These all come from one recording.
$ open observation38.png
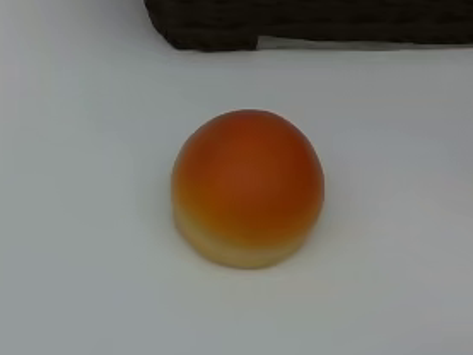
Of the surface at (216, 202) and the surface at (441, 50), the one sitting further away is the surface at (441, 50).
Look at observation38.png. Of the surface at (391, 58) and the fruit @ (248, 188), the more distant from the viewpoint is the surface at (391, 58).
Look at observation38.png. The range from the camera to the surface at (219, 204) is 0.431 m.
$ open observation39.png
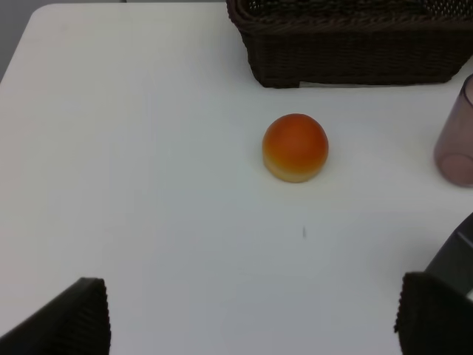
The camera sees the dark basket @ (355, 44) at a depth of 0.463 m.
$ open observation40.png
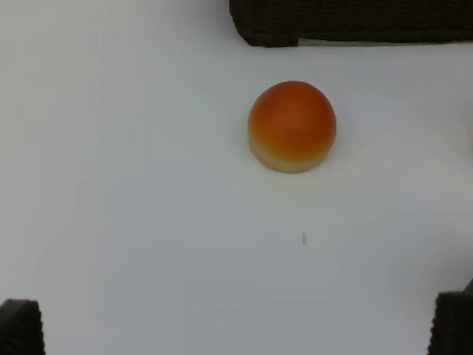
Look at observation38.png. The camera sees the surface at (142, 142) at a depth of 0.496 m.
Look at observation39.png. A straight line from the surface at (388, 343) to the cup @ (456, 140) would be 0.189 m long.
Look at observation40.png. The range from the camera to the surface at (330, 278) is 0.406 m.
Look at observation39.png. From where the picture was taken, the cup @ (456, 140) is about 0.411 m away.
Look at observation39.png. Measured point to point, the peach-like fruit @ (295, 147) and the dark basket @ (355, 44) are 0.132 m apart.
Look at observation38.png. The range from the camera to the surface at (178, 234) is 0.463 m.
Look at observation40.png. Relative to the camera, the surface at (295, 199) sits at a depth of 0.441 m.
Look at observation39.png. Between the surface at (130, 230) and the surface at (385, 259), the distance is 0.235 m.
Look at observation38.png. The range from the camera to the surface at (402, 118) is 0.520 m.
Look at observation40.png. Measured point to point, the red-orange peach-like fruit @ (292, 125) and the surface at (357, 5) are 0.128 m apart.
